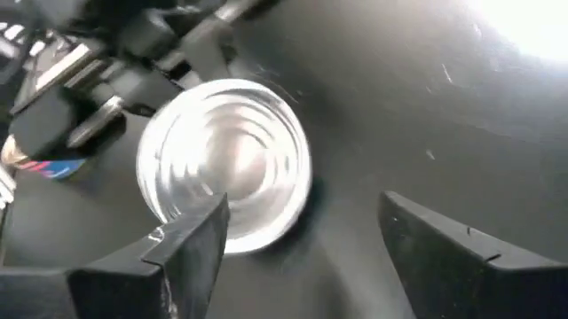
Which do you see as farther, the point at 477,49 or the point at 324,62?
the point at 324,62

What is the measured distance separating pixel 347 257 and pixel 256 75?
177 mm

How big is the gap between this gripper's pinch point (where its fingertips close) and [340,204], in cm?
6.2

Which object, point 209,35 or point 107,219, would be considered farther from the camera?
point 107,219

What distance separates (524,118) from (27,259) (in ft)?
1.305

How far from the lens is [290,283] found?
0.155 meters

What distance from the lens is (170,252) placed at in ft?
0.203

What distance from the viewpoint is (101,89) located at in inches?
6.32

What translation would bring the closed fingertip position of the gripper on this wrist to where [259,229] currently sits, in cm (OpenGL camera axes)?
(-2.2, -1.8, -3.8)

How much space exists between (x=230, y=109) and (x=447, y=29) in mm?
161

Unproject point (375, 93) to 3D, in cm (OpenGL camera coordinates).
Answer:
(6.3, 4.3, -19.5)

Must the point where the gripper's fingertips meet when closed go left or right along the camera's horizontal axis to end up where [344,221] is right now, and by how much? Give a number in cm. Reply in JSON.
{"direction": "right", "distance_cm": 2.4}

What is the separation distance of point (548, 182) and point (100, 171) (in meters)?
0.342

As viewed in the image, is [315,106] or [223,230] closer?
[223,230]

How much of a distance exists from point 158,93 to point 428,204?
0.505 ft

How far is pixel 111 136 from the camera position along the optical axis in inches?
7.31

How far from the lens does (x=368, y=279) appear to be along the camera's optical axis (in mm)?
140

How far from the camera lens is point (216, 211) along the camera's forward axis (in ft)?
0.290

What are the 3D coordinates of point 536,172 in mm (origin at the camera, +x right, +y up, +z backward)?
(119, -7, -133)

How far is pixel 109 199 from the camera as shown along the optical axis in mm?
258

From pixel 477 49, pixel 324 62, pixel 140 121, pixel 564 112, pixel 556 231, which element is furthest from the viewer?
pixel 140 121

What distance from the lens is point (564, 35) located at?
0.161 meters

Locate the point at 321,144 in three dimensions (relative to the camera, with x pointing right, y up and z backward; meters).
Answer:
(0.026, 0.008, -0.192)

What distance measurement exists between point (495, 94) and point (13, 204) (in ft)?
1.541

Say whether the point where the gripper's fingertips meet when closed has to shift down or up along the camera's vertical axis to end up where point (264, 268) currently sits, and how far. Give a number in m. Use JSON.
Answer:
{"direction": "down", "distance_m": 0.046}

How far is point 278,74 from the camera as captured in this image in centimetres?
24.8

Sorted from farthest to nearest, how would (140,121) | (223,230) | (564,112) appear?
(140,121) → (564,112) → (223,230)
